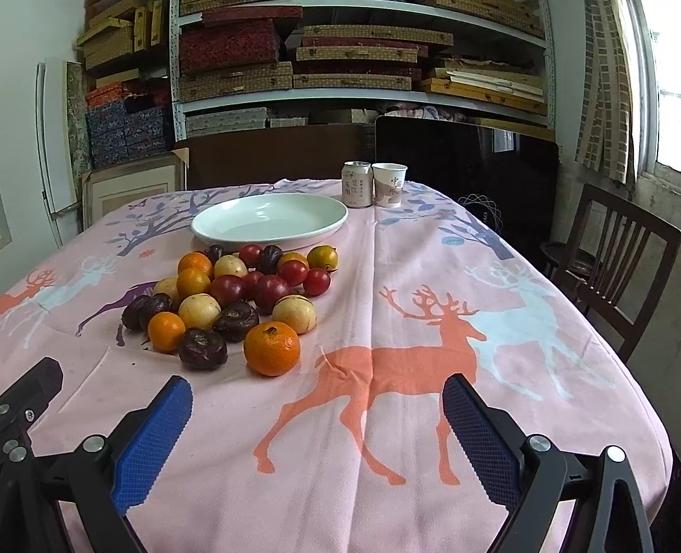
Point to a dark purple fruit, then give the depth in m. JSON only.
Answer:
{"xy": [203, 349], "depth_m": 0.237}

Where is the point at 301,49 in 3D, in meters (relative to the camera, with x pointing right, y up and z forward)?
(-0.151, 1.007, 1.117)

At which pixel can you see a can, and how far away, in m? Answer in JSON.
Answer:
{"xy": [356, 184], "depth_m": 0.617}

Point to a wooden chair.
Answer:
(618, 269)

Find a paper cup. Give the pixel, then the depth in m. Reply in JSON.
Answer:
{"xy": [389, 184], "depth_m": 0.611}

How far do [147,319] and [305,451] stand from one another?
199mm

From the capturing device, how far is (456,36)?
1.312 metres

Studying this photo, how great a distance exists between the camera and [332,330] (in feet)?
0.942

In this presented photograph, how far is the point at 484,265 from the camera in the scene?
402 millimetres

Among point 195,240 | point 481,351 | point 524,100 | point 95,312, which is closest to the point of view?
point 481,351

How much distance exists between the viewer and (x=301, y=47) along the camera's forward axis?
1.112 meters

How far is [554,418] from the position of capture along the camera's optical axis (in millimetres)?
181

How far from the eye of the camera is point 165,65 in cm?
144.7

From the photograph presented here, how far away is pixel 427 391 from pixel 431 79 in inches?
55.49

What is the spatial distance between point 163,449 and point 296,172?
4.572ft

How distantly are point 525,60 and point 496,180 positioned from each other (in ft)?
2.853

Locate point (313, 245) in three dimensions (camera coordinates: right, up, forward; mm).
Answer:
(-39, 46, 461)

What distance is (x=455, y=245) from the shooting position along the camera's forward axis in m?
0.450

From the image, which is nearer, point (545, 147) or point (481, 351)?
point (481, 351)

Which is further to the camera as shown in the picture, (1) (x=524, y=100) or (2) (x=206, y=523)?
(1) (x=524, y=100)

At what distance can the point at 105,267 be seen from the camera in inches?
16.03
